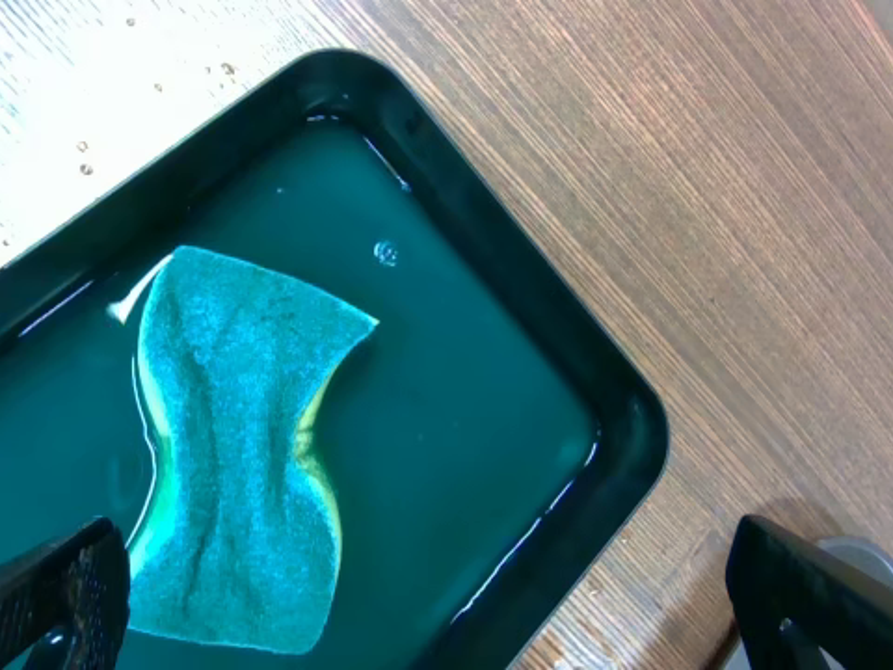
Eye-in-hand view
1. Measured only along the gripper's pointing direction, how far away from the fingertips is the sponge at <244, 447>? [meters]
approximately 0.074 m
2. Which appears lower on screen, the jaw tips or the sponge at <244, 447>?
the jaw tips
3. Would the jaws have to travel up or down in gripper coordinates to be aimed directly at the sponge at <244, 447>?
down
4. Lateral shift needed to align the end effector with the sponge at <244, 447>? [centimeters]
left 5.3 cm
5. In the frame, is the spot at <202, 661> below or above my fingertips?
below
